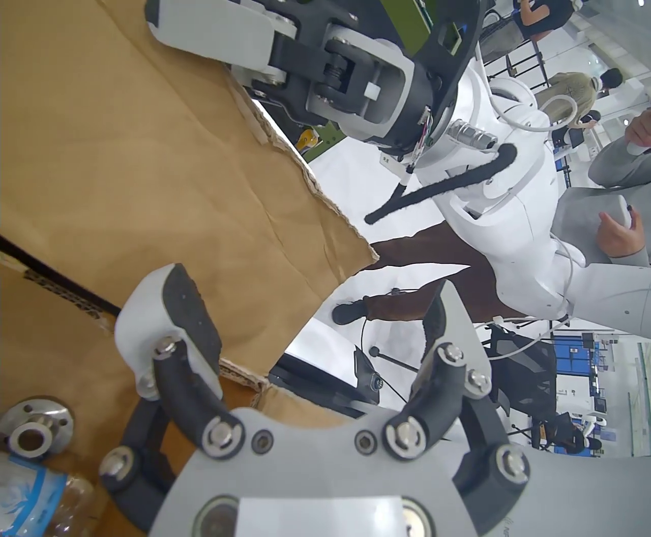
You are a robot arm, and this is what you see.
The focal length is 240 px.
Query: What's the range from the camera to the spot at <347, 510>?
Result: roughly 4.7 centimeters
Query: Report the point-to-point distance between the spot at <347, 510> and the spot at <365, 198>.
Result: roughly 165.8 centimeters
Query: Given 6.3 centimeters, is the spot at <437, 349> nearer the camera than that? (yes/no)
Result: no
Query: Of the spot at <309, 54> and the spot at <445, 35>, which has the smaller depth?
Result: the spot at <309, 54>
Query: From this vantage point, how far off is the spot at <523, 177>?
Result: roughly 22.9 centimeters
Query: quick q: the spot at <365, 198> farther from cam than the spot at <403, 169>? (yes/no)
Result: yes
